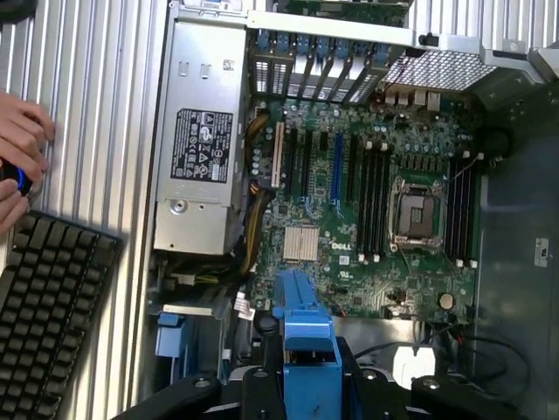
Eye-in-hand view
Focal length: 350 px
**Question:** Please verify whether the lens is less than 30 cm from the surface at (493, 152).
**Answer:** No.

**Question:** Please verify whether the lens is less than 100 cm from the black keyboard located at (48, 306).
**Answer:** Yes.

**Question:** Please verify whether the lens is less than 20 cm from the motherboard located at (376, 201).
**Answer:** No.

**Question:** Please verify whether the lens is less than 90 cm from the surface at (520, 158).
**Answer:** Yes.

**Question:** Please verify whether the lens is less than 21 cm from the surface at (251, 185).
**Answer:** No.

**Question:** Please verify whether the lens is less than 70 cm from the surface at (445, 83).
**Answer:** Yes.

